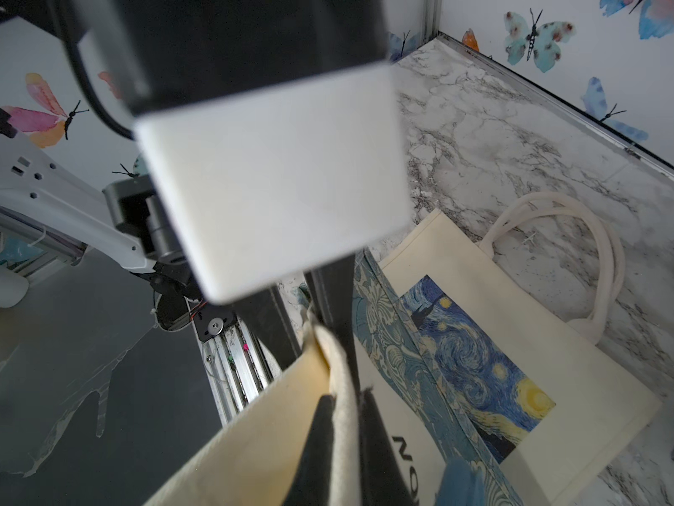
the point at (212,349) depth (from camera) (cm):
49.4
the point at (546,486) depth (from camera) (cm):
34.1
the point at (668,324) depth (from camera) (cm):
38.3
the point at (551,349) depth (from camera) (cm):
39.0
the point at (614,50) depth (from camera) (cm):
47.0
